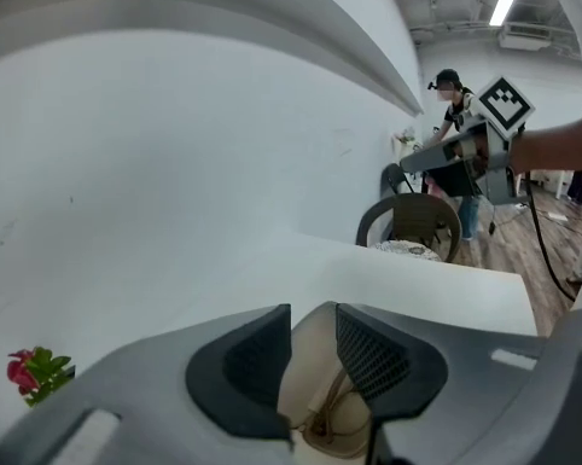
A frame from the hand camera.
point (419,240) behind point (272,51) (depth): 59.1 cm.
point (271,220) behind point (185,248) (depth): 16.3 cm.
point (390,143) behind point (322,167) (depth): 71.0 cm.
